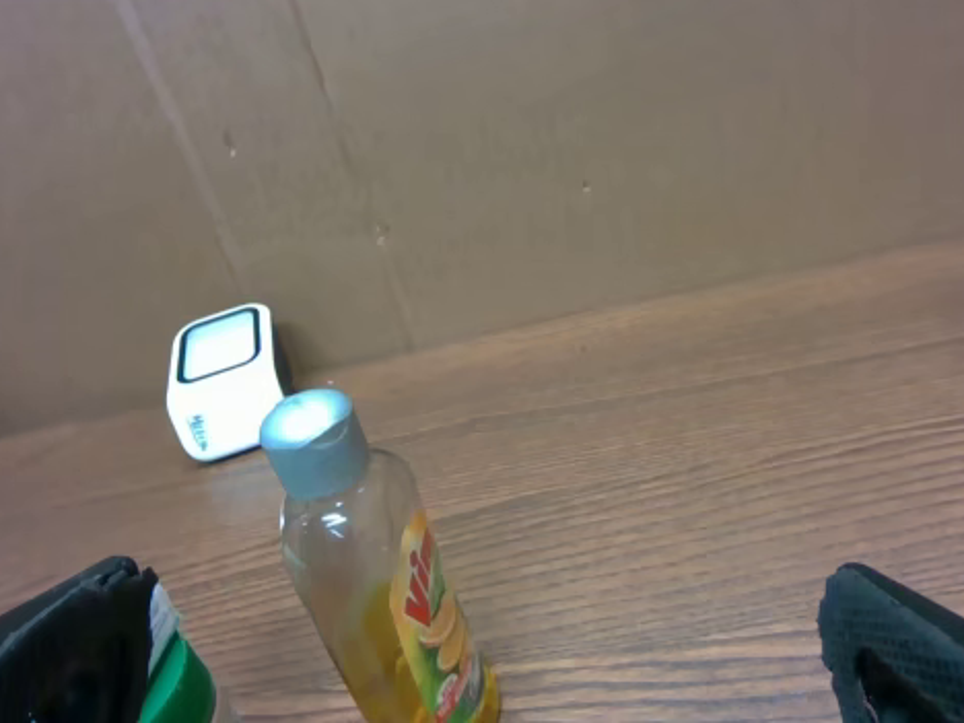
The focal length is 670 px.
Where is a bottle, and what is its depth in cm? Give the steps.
Pixel: (359, 551)
Edges: (299, 596), (432, 542)
Span in pixels = √((432 - 299)² + (596 - 542)²) = 144 px
Actual span ≈ 4.8 cm
Depth = focal length · actual span / span in pixels = 670 · 4.8 / 144 = 22.3 cm
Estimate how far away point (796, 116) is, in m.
0.540
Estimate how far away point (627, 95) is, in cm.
54.2
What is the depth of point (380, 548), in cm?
22.1
